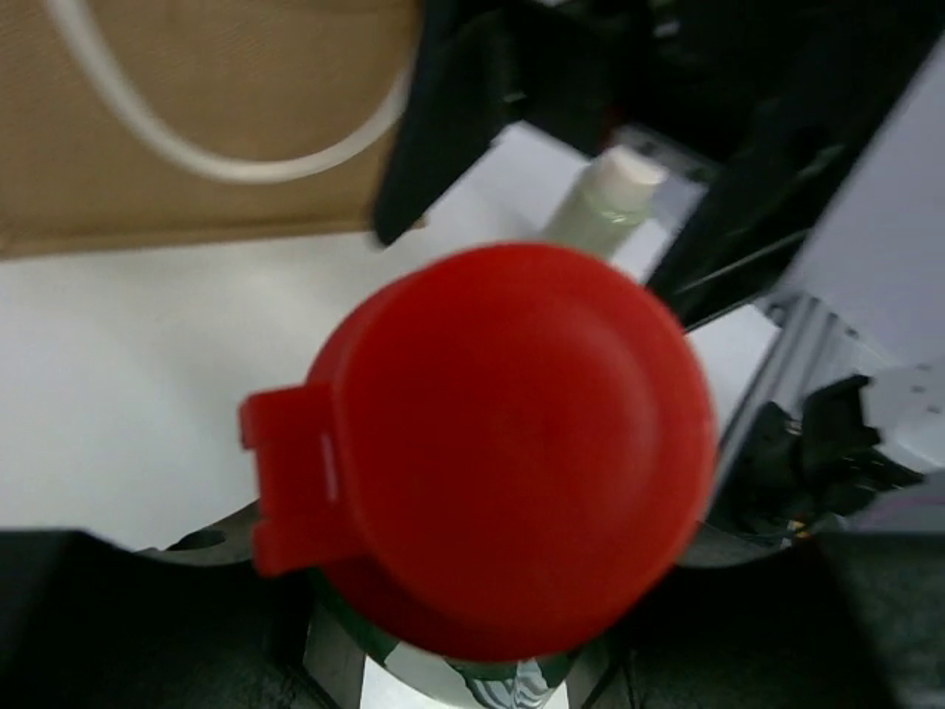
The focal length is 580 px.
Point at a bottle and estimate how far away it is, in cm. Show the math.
Pixel: (606, 206)
Opposite edges: (575, 185), (635, 225)
Span in the image = sqrt((635 - 575)^2 + (225 - 185)^2) = 72 px
Actual span ≈ 6.0 cm
Distance from the camera = focal length * actual span / span in the image = 580 * 6.0 / 72 = 48.3 cm
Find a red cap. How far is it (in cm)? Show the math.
Pixel: (488, 461)
Opposite edges: (339, 587), (670, 313)
Span in the image = sqrt((670 - 339)^2 + (587 - 313)^2) = 430 px
Actual span ≈ 4.3 cm
Distance from the camera = focal length * actual span / span in the image = 580 * 4.3 / 430 = 5.8 cm
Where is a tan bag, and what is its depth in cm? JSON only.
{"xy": [257, 80], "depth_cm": 31.7}
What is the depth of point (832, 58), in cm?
12.1
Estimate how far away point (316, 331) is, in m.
0.46
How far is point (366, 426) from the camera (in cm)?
5.3
